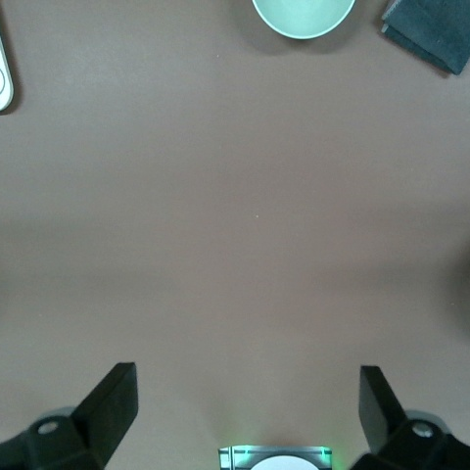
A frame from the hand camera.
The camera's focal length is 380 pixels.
### Going 650 millimeters along the direction the fingers point: short of the green bowl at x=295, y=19 still?
No.

### Is the green bowl on the gripper's right or left side? Use a full sentence.
To reach the green bowl, the hand has to go right.

